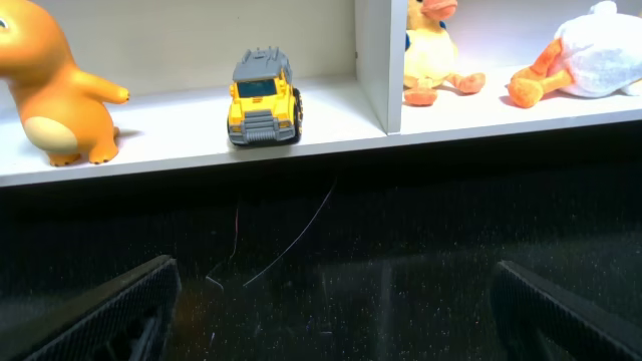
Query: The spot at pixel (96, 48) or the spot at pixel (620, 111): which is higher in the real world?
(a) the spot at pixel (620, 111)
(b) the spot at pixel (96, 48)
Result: (b) the spot at pixel (96, 48)
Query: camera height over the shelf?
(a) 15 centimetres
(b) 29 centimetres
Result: (a) 15 centimetres
